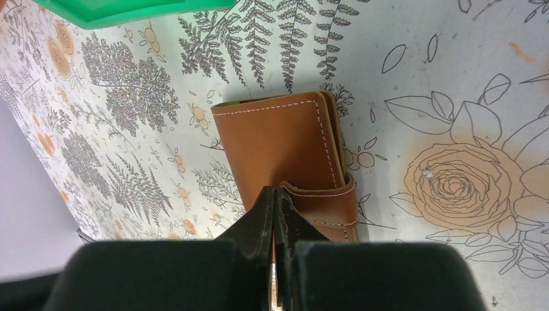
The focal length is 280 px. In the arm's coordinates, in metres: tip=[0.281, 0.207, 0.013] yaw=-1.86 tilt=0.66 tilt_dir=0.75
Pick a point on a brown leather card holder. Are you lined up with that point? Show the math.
Brown leather card holder: pixel (279, 131)
Spot straight below the gripper: (294, 175)
Error right in the picture ~ 0.001 m
Error up in the picture ~ 0.036 m
Picture right, in the arm's axes = (cos(yaw), sin(yaw)) = (cos(-1.86), sin(-1.86)) = (-0.285, -0.958)
Picture up, in the arm's axes = (-sin(yaw), cos(yaw)) = (0.958, -0.285)
Move = error right * picture right + error up * picture up = 0.001 * (-0.285, -0.958) + 0.036 * (0.958, -0.285) = (0.034, -0.011) m
New position = tip + move = (0.281, 0.207) + (0.034, -0.011) = (0.315, 0.196) m
Length of the move = sqrt(0.034**2 + (-0.011)**2) = 0.036 m
Lined up (within 0.02 m)? 0.036 >= 0.02, so no
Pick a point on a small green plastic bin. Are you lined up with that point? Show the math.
Small green plastic bin: pixel (92, 14)
Spot straight below the gripper: (294, 175)
Error right in the picture ~ -0.108 m
Error up in the picture ~ 0.083 m
Picture right, in the arm's axes = (cos(yaw), sin(yaw)) = (cos(-1.86), sin(-1.86)) = (-0.285, -0.958)
Picture up, in the arm's axes = (-sin(yaw), cos(yaw)) = (0.958, -0.285)
Move = error right * picture right + error up * picture up = -0.108 * (-0.285, -0.958) + 0.083 * (0.958, -0.285) = (0.110, 0.080) m
New position = tip + move = (0.281, 0.207) + (0.110, 0.080) = (0.391, 0.287) m
Length of the move = sqrt(0.110**2 + 0.080**2) = 0.136 m
Lined up (within 0.02 m)? 0.136 >= 0.02, so no
